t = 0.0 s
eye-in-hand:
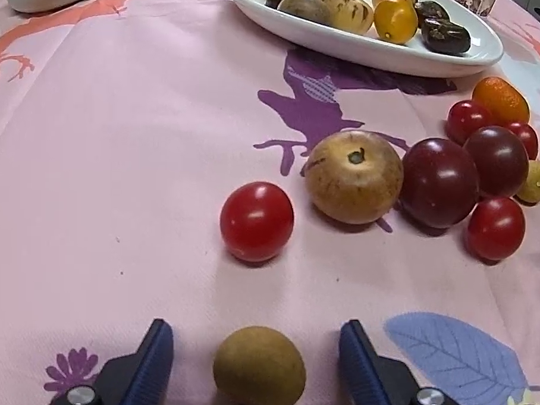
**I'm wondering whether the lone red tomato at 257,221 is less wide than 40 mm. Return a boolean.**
True

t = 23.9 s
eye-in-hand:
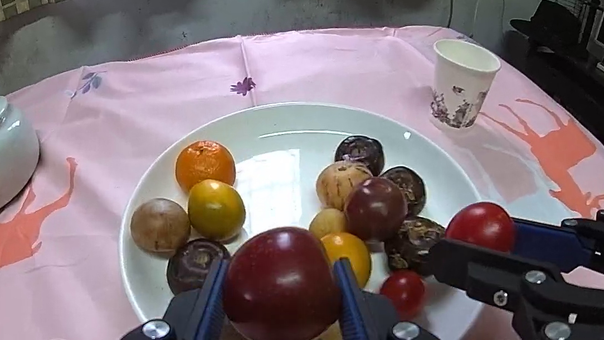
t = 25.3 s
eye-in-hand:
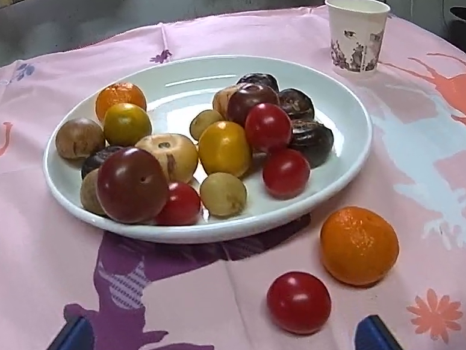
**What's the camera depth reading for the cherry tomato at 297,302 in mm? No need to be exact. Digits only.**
168

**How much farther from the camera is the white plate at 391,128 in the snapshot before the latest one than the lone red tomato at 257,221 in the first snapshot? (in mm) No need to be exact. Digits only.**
162

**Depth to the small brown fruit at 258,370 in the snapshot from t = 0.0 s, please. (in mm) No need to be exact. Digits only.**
98

